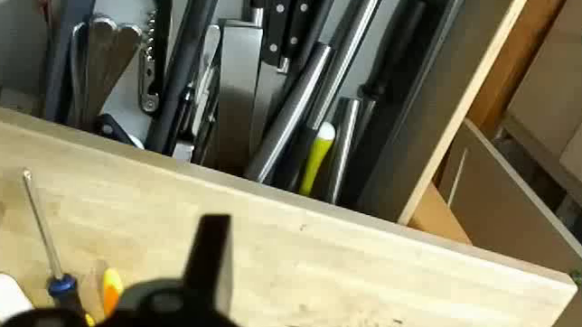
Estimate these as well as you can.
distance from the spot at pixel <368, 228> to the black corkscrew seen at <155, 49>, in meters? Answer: about 0.270 meters
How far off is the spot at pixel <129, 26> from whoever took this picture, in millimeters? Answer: about 632 millimeters
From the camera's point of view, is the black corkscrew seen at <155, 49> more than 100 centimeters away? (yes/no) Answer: no
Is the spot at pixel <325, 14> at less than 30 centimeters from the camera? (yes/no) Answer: no
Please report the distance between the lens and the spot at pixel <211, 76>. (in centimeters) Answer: about 66.2 centimeters
